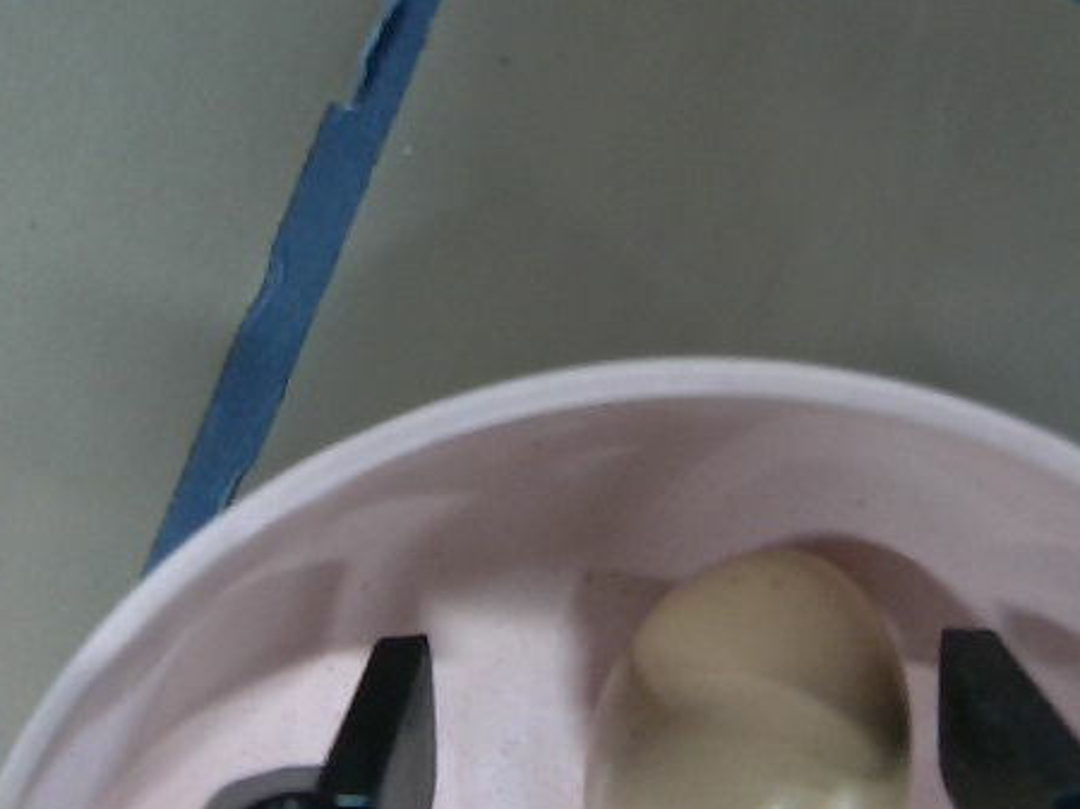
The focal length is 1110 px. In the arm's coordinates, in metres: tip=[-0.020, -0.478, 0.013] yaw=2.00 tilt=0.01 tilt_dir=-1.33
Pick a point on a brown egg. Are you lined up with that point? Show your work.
Brown egg: at (750, 728)
Where the gripper would land: (680, 685)
Error right in the picture ≈ 0.009 m
Error up in the picture ≈ -0.002 m
Picture right, in the arm's axes = (cos(yaw), sin(yaw)) = (cos(2.00), sin(2.00)) = (-0.416, 0.909)
Picture up, in the arm's axes = (-sin(yaw), cos(yaw)) = (-0.909, -0.416)
Move = error right × picture right + error up × picture up = 0.009 × (-0.416, 0.909) + (-0.002) × (-0.909, -0.416) = (-0.002, 0.009) m
Goal = tip + move = (-0.020, -0.478) + (-0.002, 0.009) = (-0.022, -0.469) m
Length of the move = √((-0.002)² + 0.009²) = 0.009 m
Lined up (within 0.02 m)? 0.009 < 0.02, so yes
